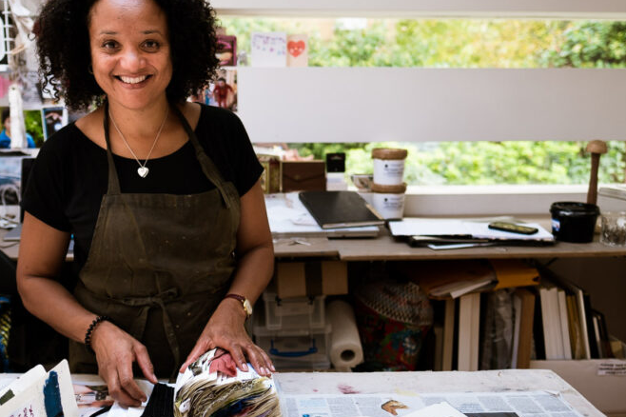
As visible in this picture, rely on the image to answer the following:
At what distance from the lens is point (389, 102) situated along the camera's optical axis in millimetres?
3184

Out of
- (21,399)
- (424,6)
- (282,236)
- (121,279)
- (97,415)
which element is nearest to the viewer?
(21,399)

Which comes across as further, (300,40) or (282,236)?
(300,40)

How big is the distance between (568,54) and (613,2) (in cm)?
173

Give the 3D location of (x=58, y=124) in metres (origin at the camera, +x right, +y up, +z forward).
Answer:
(-1.17, 0.39, 3.00)

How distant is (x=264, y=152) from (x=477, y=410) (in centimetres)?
197

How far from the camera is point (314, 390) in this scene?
58.2 inches

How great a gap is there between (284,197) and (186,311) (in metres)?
1.45

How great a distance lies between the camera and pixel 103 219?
1585 mm

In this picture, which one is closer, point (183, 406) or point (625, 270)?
point (183, 406)

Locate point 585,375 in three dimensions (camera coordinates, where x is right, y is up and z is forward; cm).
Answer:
(106, -66, 277)

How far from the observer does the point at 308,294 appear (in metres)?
2.63

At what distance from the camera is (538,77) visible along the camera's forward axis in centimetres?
325

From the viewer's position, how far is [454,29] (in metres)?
4.61

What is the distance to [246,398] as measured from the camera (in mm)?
1255

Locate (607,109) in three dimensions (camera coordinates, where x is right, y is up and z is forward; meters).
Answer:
(1.37, 0.47, 3.32)

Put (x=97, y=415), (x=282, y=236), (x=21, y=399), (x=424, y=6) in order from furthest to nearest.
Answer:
(x=424, y=6)
(x=282, y=236)
(x=97, y=415)
(x=21, y=399)

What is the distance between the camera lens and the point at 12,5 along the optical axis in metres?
2.79

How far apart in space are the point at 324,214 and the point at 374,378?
127 centimetres

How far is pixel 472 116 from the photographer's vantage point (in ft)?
10.7

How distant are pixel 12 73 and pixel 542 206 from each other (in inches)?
100

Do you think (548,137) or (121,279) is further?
(548,137)

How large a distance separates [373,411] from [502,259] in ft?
5.05
